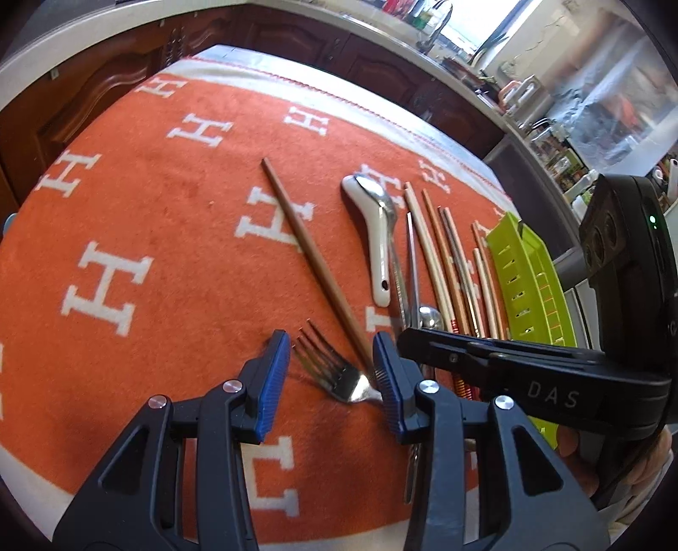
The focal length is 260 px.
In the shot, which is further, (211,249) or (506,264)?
(506,264)

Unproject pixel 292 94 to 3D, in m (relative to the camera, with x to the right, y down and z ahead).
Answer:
(-0.049, -0.213, 0.270)

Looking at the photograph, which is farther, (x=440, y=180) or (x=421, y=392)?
(x=440, y=180)

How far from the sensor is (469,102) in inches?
29.72

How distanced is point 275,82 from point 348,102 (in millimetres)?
111

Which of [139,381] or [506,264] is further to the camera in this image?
[506,264]

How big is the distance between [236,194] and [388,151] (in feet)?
0.667

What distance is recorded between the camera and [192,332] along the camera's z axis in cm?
11.0

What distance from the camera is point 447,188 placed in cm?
31.0

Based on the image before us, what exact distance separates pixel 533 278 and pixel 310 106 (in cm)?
31.5

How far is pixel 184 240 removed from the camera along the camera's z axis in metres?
0.130

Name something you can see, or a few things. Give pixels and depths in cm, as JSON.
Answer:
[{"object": "brown wooden chopstick", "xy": [313, 255], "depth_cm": 16.0}, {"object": "steel fork", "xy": [335, 373], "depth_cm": 13.1}, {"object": "orange cloth", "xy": [148, 221], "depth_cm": 12.4}]

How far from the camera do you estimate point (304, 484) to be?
0.093 meters

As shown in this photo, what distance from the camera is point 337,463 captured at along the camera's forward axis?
0.105 meters

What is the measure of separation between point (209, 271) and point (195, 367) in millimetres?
52

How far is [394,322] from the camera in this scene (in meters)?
0.165

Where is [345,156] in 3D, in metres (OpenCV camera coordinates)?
(0.013, -0.107, 0.238)

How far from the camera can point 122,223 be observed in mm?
115
